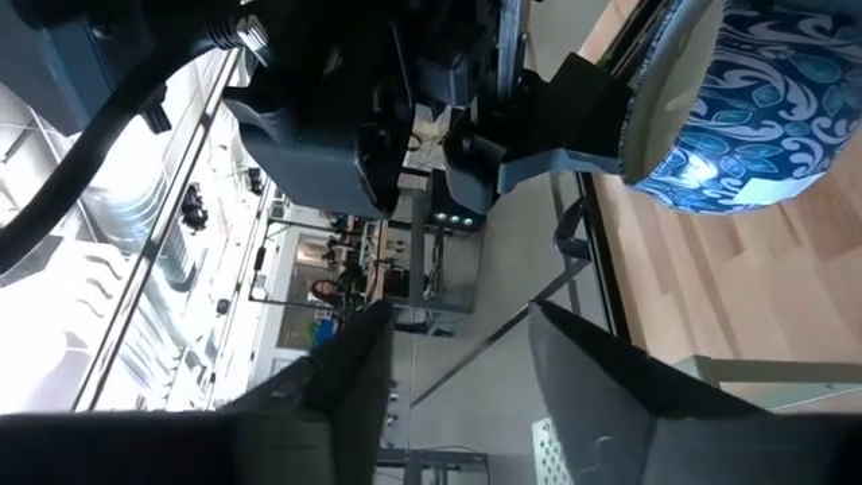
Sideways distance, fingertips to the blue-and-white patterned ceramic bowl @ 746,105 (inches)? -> For the blue-and-white patterned ceramic bowl @ 746,105: 2.2 inches to the right.
